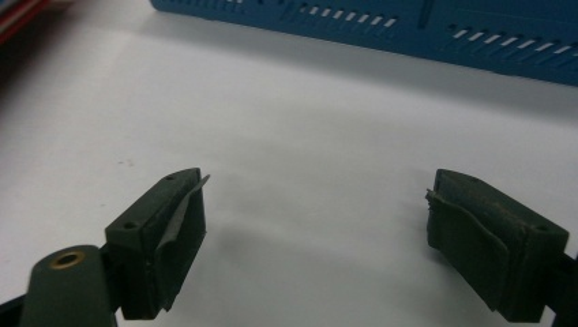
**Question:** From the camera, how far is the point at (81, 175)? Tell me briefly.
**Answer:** Roughly 13.3 cm.

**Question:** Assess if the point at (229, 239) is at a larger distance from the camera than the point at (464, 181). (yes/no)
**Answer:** Yes

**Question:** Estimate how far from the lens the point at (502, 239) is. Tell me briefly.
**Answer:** Roughly 6.4 cm from the viewpoint.

